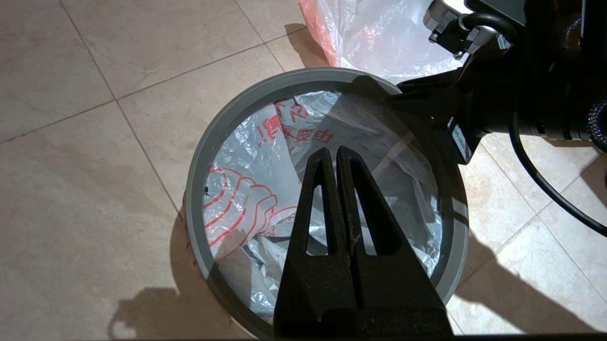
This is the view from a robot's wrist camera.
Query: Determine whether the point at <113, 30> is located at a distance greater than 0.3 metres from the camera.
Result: Yep
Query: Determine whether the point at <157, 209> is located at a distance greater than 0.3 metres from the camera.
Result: Yep
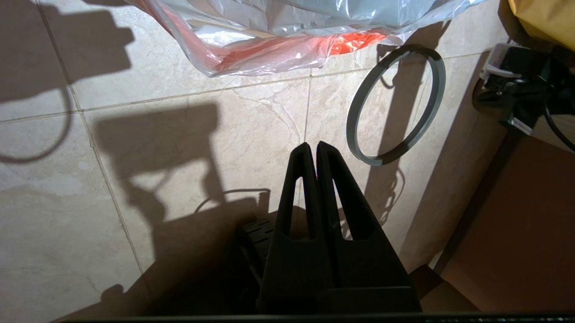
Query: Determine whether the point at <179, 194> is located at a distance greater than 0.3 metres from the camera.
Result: Yep
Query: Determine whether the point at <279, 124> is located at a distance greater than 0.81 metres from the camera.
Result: Nope
